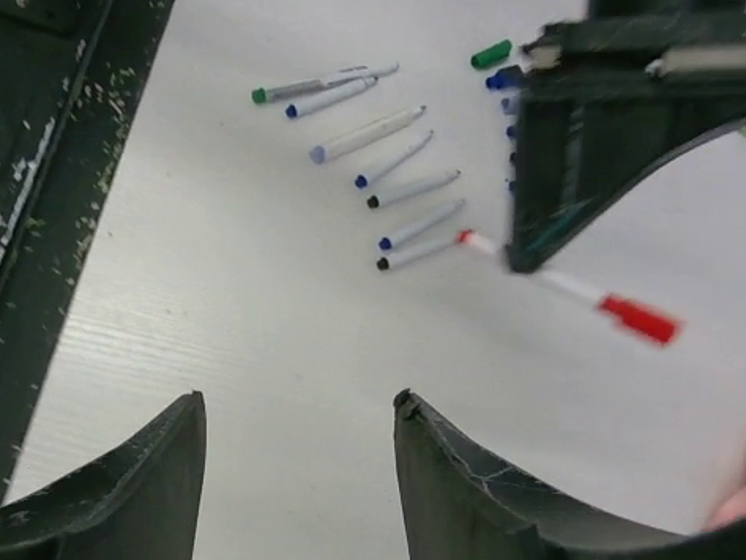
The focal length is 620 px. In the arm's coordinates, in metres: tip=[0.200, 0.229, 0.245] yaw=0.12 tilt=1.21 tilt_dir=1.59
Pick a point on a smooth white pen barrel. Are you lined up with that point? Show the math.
Smooth white pen barrel: pixel (358, 139)
Going straight down, the gripper lands at: (193, 477)
Error right in the image ~ 0.108 m
Error up in the image ~ 0.250 m
Image right, in the arm's axes = (cos(yaw), sin(yaw)) = (cos(0.12), sin(0.12)) = (0.993, 0.120)
Image up, in the arm's axes = (-sin(yaw), cos(yaw)) = (-0.120, 0.993)
Move = error right * image right + error up * image up = 0.108 * (0.993, 0.120) + 0.250 * (-0.120, 0.993) = (0.077, 0.261) m
New position = tip + move = (0.200, 0.229) + (0.077, 0.261) = (0.277, 0.490) m
Length of the move = sqrt(0.077**2 + 0.261**2) = 0.272 m
Lined up (within 0.02 m)? 0.272 >= 0.02, so no
